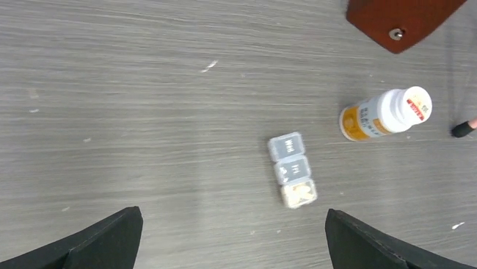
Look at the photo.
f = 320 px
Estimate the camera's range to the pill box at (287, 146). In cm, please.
Somewhere near 37.7 centimeters.
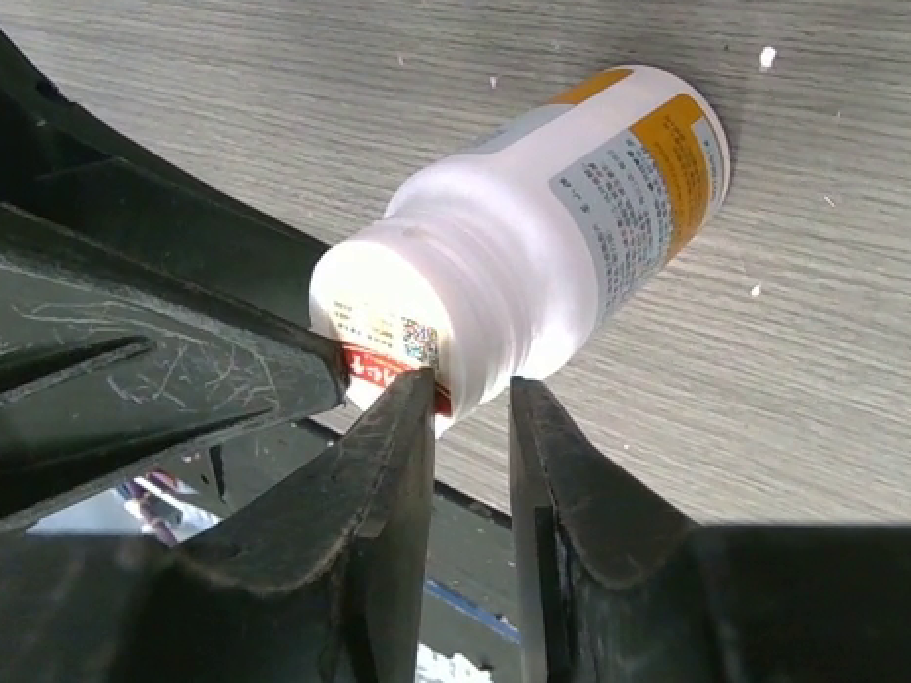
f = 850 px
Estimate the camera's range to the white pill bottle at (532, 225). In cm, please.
Somewhere near 15.3 centimeters.
